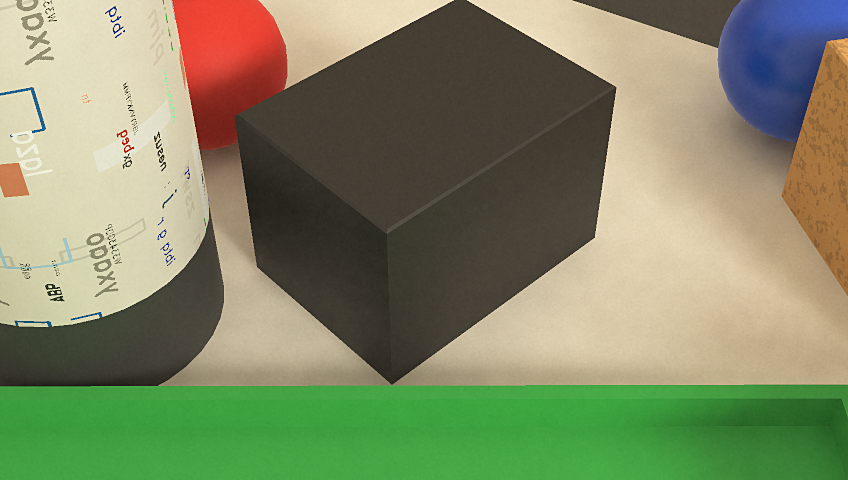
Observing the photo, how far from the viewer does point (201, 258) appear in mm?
365

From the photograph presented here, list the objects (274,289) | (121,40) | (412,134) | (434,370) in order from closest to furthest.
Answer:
(121,40)
(412,134)
(434,370)
(274,289)

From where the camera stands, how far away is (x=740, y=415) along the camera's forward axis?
35.3cm

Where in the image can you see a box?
(425, 180)

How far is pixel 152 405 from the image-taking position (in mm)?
349

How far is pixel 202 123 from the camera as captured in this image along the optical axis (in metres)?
0.422

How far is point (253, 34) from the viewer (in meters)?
0.422

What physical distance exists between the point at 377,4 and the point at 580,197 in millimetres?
181

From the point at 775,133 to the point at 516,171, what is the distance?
13.7cm

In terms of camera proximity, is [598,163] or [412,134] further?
[598,163]

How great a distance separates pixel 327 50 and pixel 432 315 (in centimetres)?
18.0

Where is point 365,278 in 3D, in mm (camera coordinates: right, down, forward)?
(-18, 12, 347)

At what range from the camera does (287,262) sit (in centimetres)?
38.6

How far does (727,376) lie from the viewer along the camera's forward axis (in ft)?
1.228

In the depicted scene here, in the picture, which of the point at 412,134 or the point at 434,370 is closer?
the point at 412,134

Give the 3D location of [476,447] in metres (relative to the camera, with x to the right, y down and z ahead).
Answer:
(0.016, 0.064, 0.351)

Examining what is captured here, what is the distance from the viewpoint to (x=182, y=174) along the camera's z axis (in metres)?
0.338
